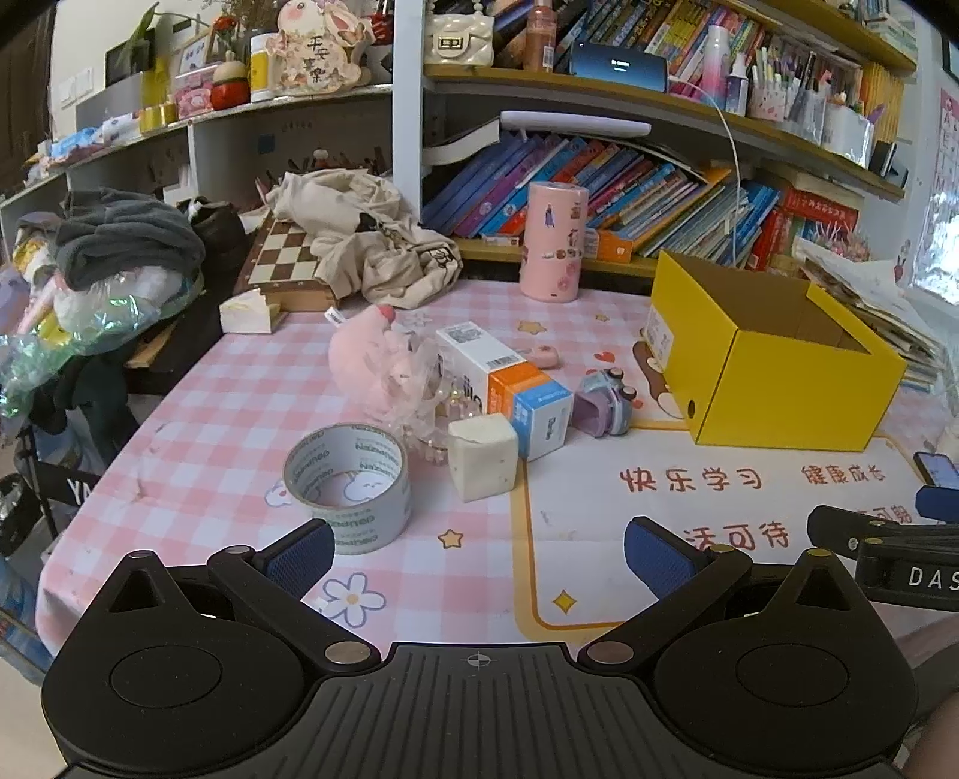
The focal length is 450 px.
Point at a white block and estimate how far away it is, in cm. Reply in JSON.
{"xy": [483, 456], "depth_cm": 29.4}
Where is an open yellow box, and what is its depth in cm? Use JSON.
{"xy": [774, 372], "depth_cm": 31.9}
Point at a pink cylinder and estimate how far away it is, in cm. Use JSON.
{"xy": [555, 240], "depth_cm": 55.9}
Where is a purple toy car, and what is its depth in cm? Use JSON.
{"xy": [603, 399], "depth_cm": 36.5}
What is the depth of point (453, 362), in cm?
39.8
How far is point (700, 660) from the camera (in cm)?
5.4
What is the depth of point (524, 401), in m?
0.33
